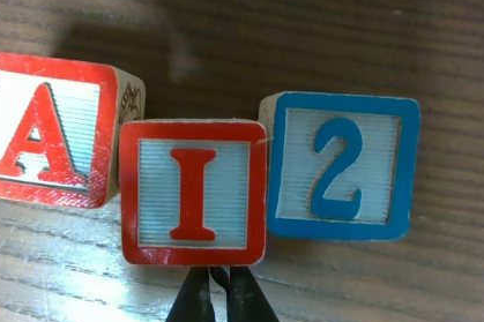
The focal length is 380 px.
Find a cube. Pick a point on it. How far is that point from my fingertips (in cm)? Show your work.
Where the fingertips would meet: at (209, 293), depth ≈ 9.5 cm
Cube: at (343, 135), depth ≈ 7.6 cm
Ahead = object depth - fingertip depth = 7.6 - 9.5 = -1.9 cm
Right of the fingertips ≈ 2.7 cm
Down from the fingertips ≈ -3.9 cm
Total distance = √(ahead² + right² + down²) = √((-1.9)² + 2.7² + (-3.9)²) = 5.1 cm
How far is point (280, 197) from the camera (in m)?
0.077
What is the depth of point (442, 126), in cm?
10.5
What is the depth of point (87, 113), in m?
0.076
